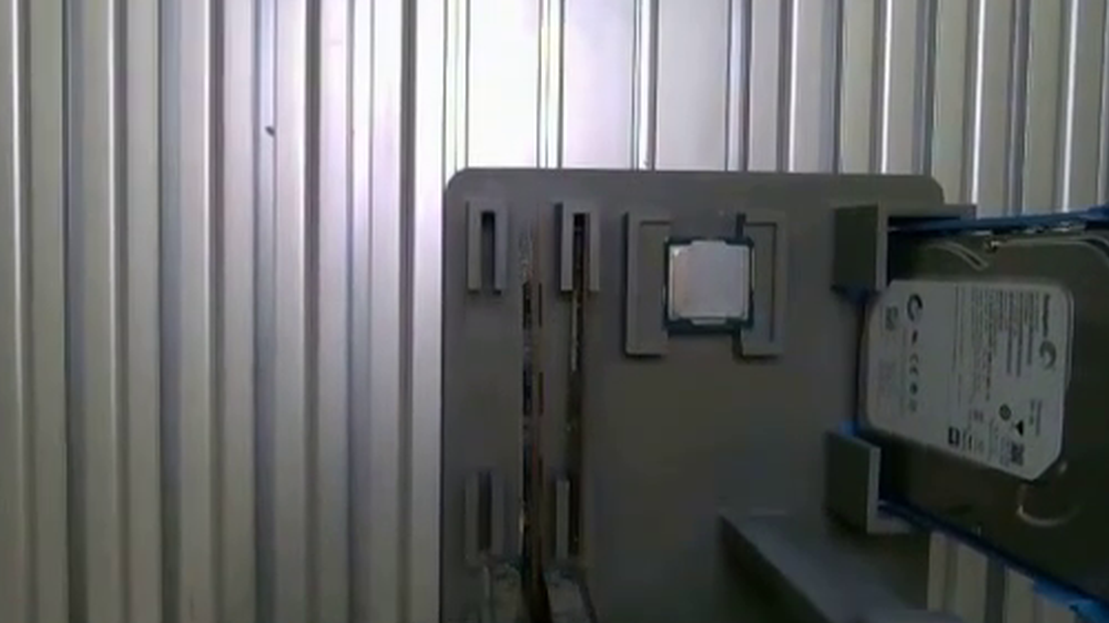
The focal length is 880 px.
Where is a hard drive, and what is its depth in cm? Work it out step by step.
Pixel: (1014, 366)
Endpoints: (1016, 218), (1016, 564)
Apparent size = 564 − 218 = 346 px
Real size ≈ 10.5 cm
Depth = focal length × real size / apparent size = 880 × 10.5 / 346 = 26.7 cm
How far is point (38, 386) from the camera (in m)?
0.363
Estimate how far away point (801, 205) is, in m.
0.356
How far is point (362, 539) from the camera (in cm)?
36.9
